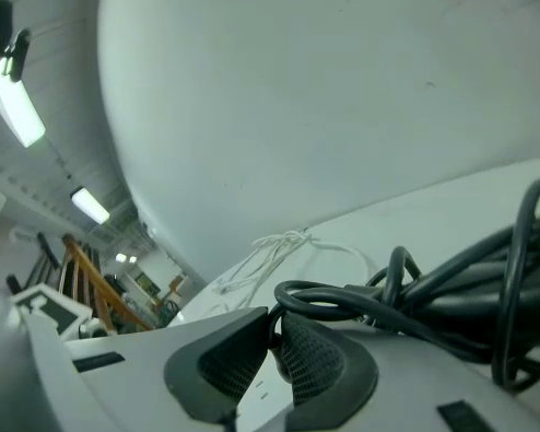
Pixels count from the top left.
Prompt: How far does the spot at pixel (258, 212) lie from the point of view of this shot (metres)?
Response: 0.492 metres

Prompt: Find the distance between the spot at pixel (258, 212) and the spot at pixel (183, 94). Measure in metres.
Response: 0.396 metres

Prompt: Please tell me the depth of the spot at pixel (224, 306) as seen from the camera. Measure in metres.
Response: 0.314 metres

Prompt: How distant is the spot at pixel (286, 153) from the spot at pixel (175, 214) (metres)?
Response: 1.042 metres

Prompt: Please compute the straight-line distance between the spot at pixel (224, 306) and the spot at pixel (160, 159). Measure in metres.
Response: 0.745 metres

